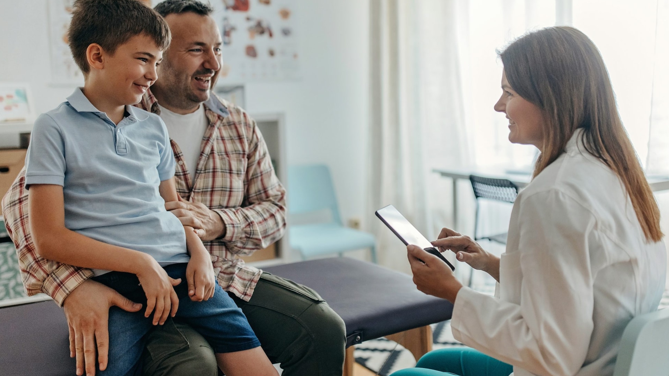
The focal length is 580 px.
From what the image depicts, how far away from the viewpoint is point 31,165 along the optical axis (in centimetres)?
111

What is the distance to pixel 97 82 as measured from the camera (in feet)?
4.04

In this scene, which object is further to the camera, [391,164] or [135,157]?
[391,164]

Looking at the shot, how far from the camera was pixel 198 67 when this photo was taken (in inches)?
63.9

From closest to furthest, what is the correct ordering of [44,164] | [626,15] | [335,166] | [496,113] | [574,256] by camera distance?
[574,256] → [44,164] → [626,15] → [496,113] → [335,166]

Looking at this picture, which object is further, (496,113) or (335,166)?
(335,166)

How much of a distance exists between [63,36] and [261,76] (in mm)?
1134

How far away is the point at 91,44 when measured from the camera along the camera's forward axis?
3.95ft

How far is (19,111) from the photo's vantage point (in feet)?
8.82

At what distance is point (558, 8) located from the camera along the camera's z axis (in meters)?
2.89

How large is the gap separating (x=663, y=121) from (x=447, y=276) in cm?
219

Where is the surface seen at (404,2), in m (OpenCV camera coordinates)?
(0.45, -1.17, 3.67)

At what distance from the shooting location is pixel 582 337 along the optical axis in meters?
0.84

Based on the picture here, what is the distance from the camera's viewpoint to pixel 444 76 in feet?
11.4

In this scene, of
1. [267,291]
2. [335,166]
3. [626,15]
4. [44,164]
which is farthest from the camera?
[335,166]

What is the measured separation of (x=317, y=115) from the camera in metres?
3.86

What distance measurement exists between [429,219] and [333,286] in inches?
77.0

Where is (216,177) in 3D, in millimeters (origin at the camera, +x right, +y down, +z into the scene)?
(-328, -29, 1618)

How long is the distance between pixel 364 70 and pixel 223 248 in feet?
8.76

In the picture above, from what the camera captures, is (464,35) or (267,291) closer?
(267,291)

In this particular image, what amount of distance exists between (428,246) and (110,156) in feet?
2.27

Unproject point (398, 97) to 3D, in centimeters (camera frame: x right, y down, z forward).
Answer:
(40, -57, 367)

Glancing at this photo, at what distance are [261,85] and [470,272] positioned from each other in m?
1.71
